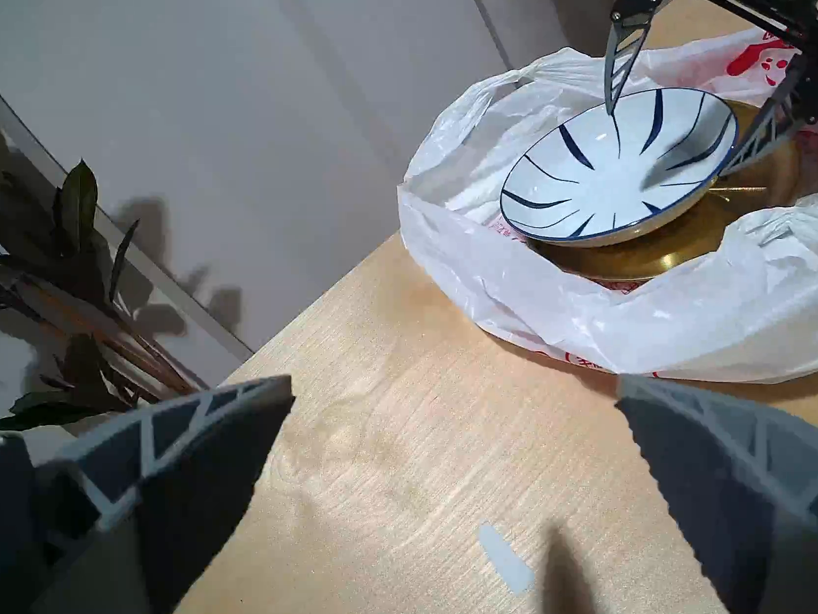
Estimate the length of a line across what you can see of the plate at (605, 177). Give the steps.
Physical span ≈ 19.7 cm
Edges: (502, 214), (737, 126)
Span in the image = √((737 − 502)² + (214 − 126)²) = 251 px
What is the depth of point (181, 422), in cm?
8.0
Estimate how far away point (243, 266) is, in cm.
155.9
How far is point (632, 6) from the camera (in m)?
0.28
